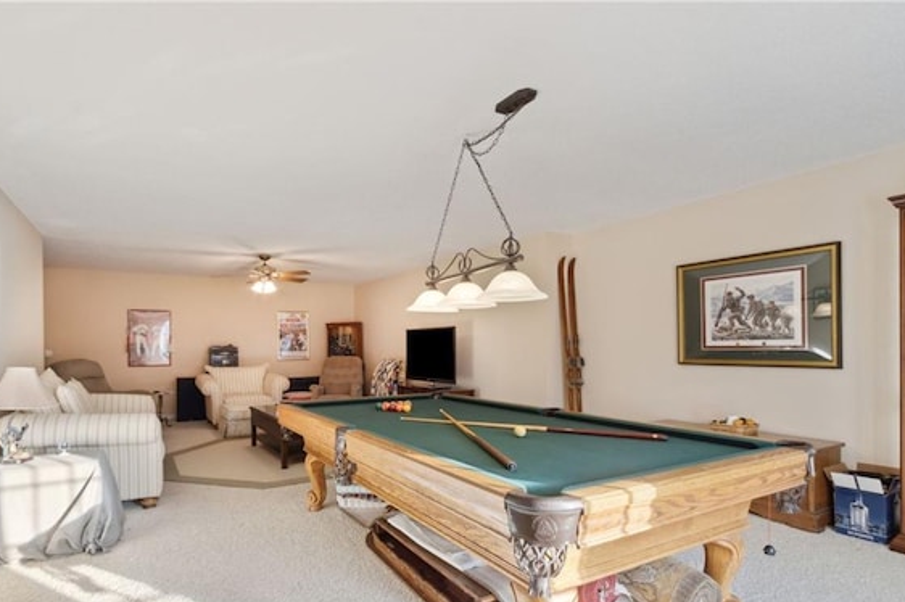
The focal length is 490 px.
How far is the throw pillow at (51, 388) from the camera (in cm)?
410.2
